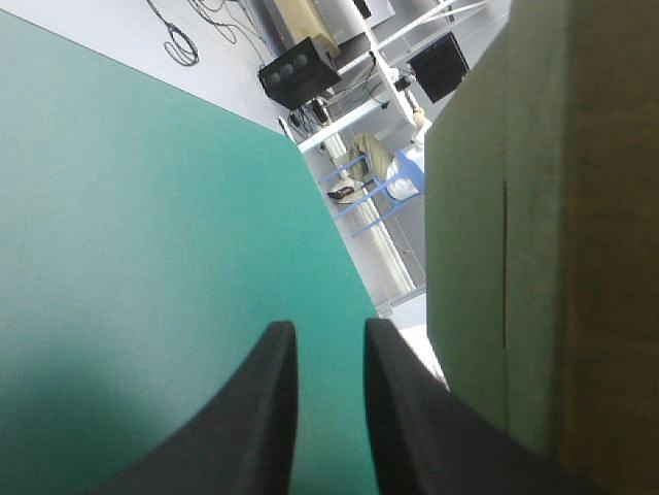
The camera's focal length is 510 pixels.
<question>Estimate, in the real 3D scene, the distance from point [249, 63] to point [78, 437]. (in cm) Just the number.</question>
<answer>341.1</answer>
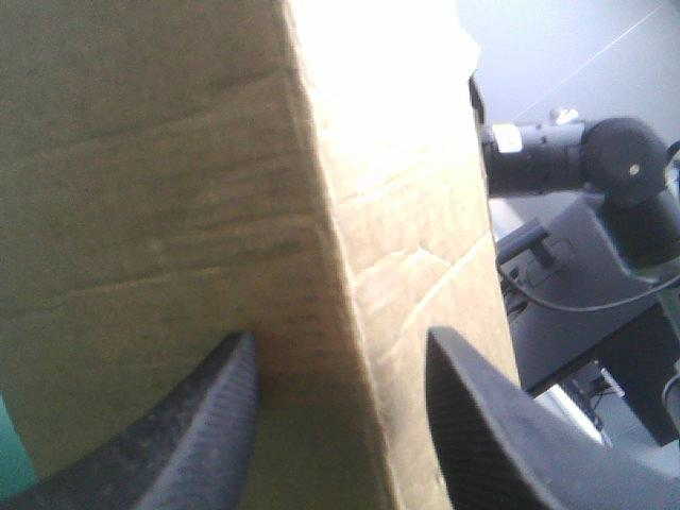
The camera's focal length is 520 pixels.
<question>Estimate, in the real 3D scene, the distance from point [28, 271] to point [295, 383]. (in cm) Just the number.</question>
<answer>7.4</answer>
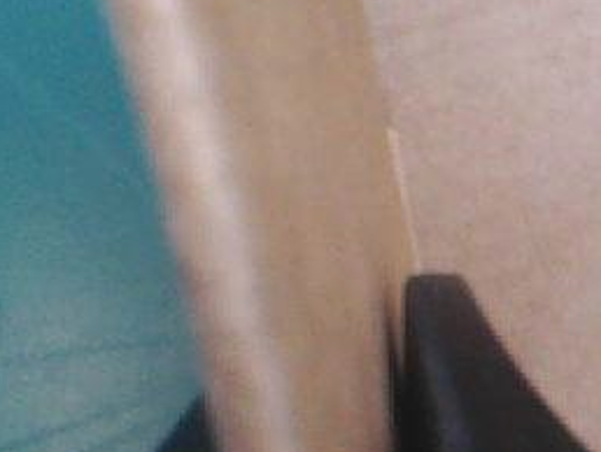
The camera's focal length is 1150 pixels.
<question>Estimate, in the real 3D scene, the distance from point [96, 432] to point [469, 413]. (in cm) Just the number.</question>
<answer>13.6</answer>
